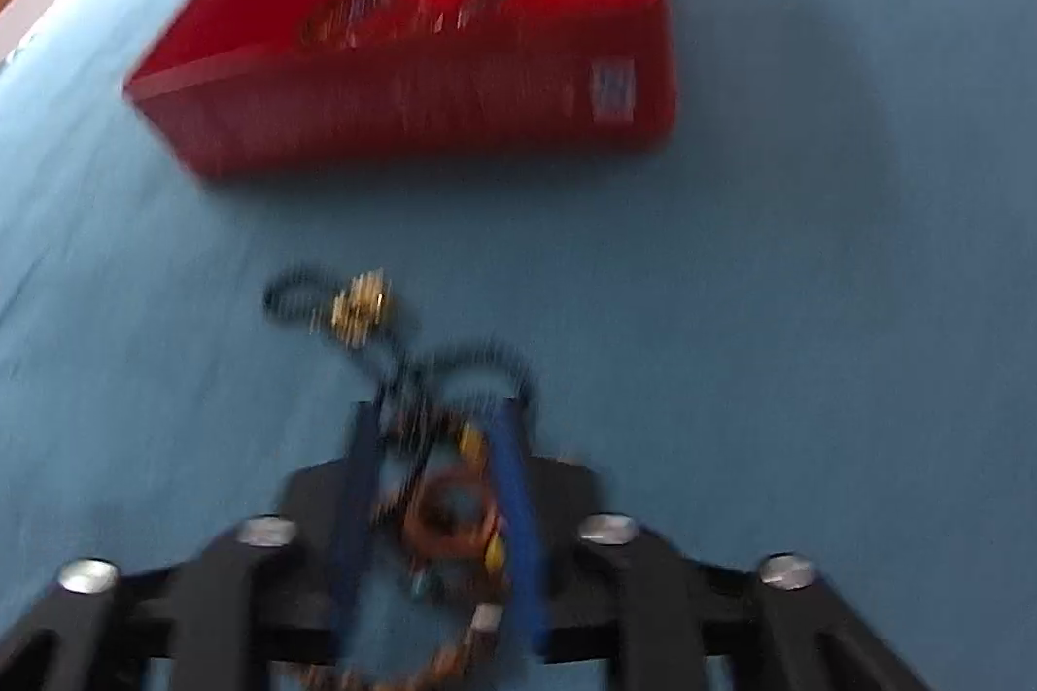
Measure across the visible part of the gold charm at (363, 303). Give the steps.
Physical span ≈ 2.8 cm
Edges: (336, 336), (384, 279)
Apparent span = √((384 − 336)² + (336 − 279)²) = 75 px
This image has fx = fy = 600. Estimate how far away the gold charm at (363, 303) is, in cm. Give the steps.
Distance from the camera = focal length × physical span / apparent span = 600 × 2.8 / 75 = 22.4 cm
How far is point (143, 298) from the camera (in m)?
0.270
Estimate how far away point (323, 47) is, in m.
0.205
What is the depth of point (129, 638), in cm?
6.2
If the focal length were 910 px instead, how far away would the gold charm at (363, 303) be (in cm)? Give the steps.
Distance from the camera = focal length × physical span / apparent span = 910 × 2.8 / 75 = 34.0 cm
